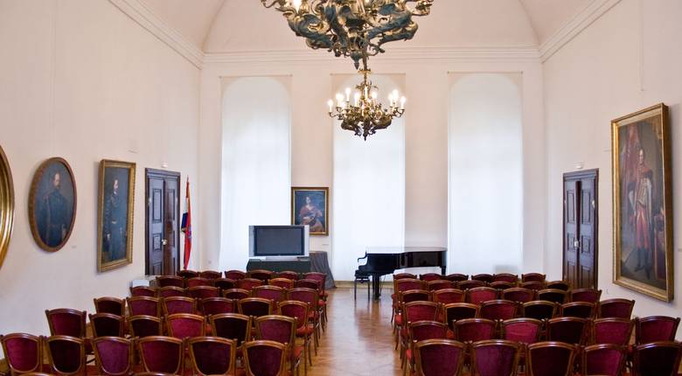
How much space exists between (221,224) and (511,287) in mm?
9116

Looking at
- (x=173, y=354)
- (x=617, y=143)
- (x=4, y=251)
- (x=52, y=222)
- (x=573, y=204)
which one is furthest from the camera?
(x=573, y=204)

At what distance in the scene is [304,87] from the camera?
15180 mm

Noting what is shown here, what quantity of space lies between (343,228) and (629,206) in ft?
26.1

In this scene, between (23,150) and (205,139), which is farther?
(205,139)

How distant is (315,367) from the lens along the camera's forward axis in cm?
717

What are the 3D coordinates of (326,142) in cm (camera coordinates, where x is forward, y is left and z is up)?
(1514, 42, 133)

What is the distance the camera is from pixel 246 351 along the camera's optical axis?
16.0 ft

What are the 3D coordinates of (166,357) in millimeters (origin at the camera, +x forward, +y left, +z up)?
(4969, 1657, -1607)

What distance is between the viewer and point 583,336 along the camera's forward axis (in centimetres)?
593

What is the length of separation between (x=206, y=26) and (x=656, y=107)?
11.5 m

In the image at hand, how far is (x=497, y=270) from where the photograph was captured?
592 inches

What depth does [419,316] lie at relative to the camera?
6.76 m

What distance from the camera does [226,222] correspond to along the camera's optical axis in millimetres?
15500

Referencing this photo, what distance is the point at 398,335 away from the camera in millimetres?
8070

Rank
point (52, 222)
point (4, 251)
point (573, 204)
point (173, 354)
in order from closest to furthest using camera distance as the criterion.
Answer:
point (173, 354) → point (4, 251) → point (52, 222) → point (573, 204)

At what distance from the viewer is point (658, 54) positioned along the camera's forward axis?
8.62m

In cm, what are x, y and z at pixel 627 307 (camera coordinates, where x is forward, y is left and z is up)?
(686, -376, -157)

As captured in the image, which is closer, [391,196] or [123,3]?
[123,3]

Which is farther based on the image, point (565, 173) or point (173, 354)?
point (565, 173)

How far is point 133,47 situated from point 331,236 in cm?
722

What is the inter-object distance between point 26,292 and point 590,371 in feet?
24.5

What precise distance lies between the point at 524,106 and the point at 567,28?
2.64m
